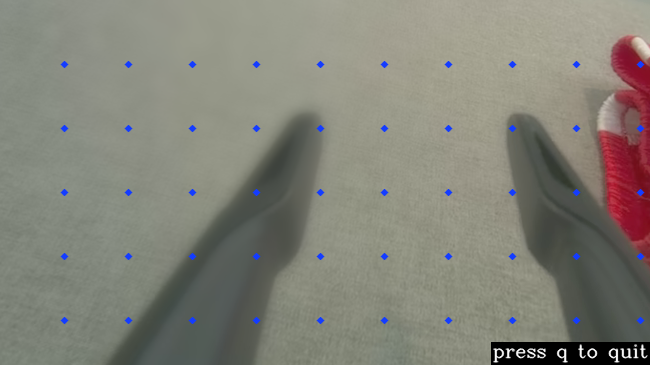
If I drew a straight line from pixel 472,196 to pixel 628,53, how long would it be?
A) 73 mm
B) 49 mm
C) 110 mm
C)
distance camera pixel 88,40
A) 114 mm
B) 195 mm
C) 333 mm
B)
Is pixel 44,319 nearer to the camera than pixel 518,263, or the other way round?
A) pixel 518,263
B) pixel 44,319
B)
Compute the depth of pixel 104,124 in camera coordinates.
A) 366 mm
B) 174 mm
B)
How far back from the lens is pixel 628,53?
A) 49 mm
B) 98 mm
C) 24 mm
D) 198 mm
D)
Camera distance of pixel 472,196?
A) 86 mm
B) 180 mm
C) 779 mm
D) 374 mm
B)
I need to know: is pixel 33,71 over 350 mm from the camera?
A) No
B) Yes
A)
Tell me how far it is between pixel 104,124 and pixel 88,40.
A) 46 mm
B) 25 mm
A)
